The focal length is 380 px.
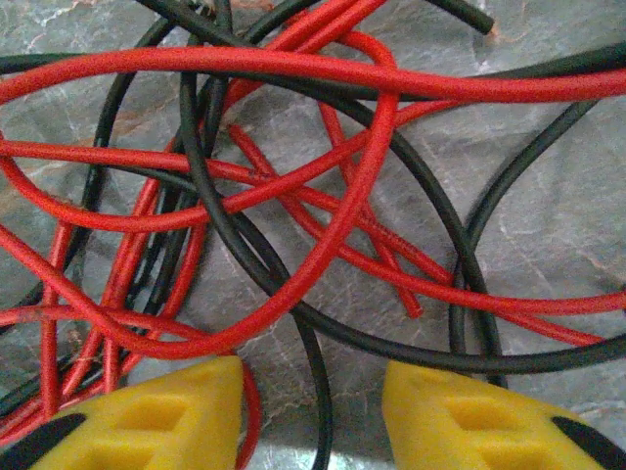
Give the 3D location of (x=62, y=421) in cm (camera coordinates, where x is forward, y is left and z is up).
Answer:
(6.2, 4.1, -3.1)

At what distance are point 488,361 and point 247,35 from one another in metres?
0.080

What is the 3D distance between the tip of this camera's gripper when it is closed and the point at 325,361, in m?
0.004

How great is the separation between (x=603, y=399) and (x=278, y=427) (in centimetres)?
7.7

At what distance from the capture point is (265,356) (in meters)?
0.095

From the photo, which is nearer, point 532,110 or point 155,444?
point 155,444

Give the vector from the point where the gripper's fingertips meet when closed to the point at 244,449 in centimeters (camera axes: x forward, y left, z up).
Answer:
(0.2, 1.9, -2.0)

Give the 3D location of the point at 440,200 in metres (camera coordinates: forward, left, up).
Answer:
(0.081, -0.026, 0.007)

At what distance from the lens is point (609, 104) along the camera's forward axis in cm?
8.2

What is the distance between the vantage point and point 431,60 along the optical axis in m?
0.086

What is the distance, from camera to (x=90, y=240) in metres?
0.099

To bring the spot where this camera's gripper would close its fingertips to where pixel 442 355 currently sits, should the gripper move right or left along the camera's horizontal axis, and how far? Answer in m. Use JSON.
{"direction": "right", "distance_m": 0.023}

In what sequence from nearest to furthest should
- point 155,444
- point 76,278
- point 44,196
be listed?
point 155,444 → point 44,196 → point 76,278

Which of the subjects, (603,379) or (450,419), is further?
(603,379)

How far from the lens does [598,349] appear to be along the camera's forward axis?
0.219 feet

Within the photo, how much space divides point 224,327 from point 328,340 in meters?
0.026

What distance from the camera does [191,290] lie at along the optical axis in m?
0.097

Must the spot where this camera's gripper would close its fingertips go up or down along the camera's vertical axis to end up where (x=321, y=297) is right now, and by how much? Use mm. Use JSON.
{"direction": "up", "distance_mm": 19}

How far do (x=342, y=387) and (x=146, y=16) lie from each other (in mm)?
103

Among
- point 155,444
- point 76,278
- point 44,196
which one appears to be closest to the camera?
point 155,444

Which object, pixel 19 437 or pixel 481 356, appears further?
pixel 19 437

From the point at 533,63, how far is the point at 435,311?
59mm

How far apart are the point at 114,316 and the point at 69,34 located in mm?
72

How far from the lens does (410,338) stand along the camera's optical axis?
9.1 centimetres

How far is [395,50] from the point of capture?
0.283 ft

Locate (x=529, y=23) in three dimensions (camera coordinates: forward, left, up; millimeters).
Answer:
(83, -46, 45)

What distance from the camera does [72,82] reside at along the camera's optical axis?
0.096 m
